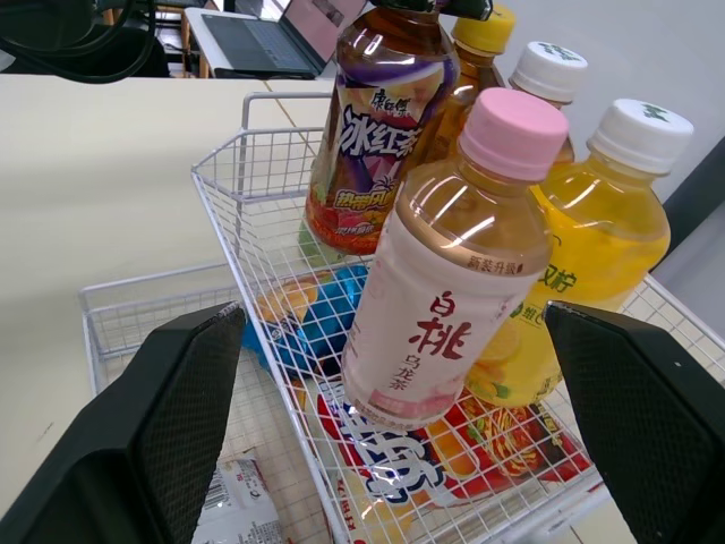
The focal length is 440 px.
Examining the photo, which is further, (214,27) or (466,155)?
(214,27)

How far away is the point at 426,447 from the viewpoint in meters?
0.280

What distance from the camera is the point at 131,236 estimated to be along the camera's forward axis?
0.461 metres

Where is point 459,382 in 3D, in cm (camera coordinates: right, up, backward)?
(4.1, -4.7, -19.3)

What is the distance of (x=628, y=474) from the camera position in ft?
0.235

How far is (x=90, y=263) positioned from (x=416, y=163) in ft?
1.139

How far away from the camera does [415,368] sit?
0.182 m

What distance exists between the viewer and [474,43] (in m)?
0.245

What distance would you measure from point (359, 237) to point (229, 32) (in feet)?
3.548

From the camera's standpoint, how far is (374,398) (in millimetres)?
205

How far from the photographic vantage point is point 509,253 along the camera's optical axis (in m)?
0.147

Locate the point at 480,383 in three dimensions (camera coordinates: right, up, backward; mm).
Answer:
(68, -65, -263)

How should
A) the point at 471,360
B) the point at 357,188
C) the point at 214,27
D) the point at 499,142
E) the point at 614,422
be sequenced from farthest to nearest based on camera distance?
the point at 214,27 → the point at 357,188 → the point at 471,360 → the point at 499,142 → the point at 614,422

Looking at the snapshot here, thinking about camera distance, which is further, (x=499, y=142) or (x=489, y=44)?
(x=489, y=44)

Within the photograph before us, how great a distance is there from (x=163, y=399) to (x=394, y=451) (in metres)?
0.241

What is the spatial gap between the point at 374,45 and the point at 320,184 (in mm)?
85

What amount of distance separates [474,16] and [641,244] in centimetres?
14.1

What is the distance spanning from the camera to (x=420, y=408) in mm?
202

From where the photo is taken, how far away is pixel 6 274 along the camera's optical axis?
0.402 m

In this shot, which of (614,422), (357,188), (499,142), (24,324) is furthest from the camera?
(24,324)

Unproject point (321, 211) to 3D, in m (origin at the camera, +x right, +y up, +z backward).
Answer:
(-0.027, 0.038, -0.274)
